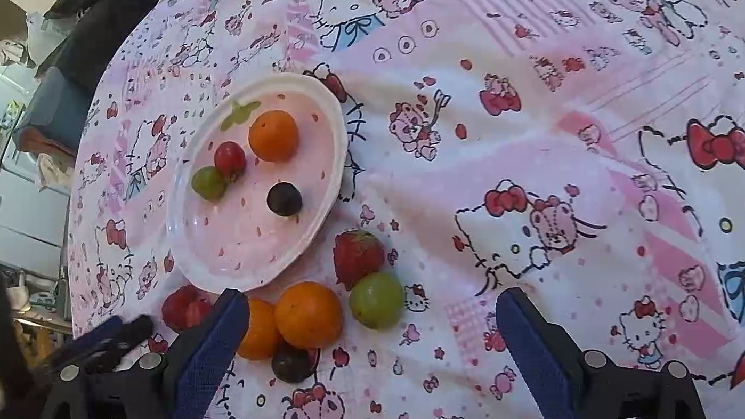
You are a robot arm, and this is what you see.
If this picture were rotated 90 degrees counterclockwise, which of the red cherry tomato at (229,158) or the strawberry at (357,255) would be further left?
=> the red cherry tomato
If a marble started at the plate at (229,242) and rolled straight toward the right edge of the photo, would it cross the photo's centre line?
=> yes
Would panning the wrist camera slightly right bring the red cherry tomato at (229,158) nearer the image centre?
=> no
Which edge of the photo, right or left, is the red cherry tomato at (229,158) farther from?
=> right
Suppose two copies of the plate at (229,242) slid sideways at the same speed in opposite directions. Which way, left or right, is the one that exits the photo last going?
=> right
